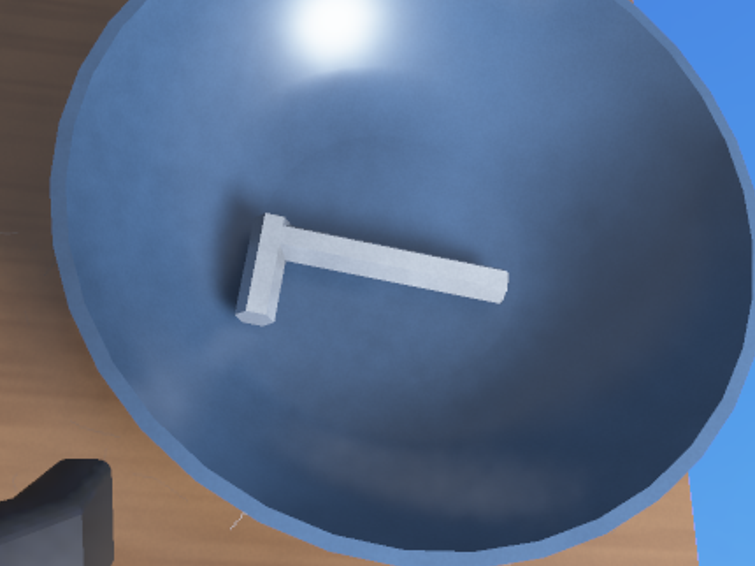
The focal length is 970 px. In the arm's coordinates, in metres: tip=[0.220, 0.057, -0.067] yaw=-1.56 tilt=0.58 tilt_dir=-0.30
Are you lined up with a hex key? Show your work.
Hex key: at (350, 259)
Where the gripper would land: (401, 540)
Offset right in the image ≈ -0.007 m
Offset up in the image ≈ 0.066 m
Image right, in the arm's axes = (cos(yaw), sin(yaw)) = (cos(-1.56), sin(-1.56)) = (0.011, -1.000)
Image up, in the arm's axes = (-sin(yaw), cos(yaw)) = (1.000, 0.011)
Move = offset right × image right + offset up × image up = -0.007 × (0.011, -1.000) + 0.066 × (1.000, 0.011) = (0.066, 0.008) m
Goal = tip + move = (0.220, 0.057) + (0.066, 0.008) = (0.286, 0.065) m
Length of the move = √(0.066² + 0.008²) = 0.066 m
Lined up (within 0.02 m)? 0.066 ≥ 0.02, so no
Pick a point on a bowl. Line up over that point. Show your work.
Bowl: at (431, 152)
Where the gripper would land: (401, 540)
Offset right in the image ≈ 0.015 m
Offset up in the image ≈ 0.102 m
Image right, in the arm's axes = (cos(yaw), sin(yaw)) = (cos(-1.56), sin(-1.56)) = (0.011, -1.000)
Image up, in the arm's axes = (-sin(yaw), cos(yaw)) = (1.000, 0.011)
Move = offset right × image right + offset up × image up = 0.015 × (0.011, -1.000) + 0.102 × (1.000, 0.011) = (0.102, -0.014) m
Goal = tip + move = (0.220, 0.057) + (0.102, -0.014) = (0.322, 0.043) m
Length of the move = √(0.102² + (-0.014)²) = 0.103 m
Lined up to begin with (within 0.02 m)? 0.103 ≥ 0.02, so no
